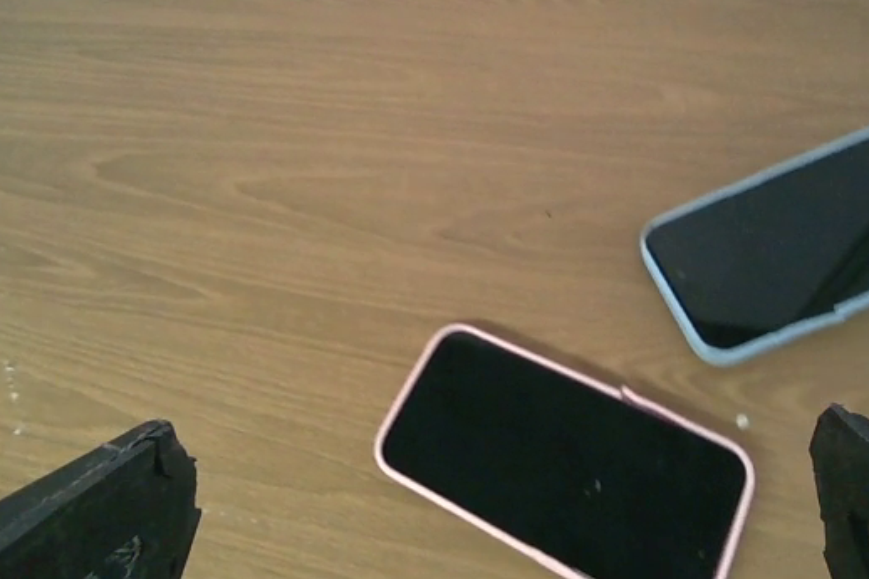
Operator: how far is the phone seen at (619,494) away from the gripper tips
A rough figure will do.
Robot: 19 cm
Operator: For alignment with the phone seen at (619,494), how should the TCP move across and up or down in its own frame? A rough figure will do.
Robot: right by 5 cm, then down by 14 cm
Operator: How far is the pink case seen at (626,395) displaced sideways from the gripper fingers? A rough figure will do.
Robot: right by 5 cm
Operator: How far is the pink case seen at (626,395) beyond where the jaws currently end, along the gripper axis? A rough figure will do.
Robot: 15 cm
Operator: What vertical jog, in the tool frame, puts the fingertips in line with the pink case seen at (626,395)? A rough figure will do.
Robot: down by 12 cm
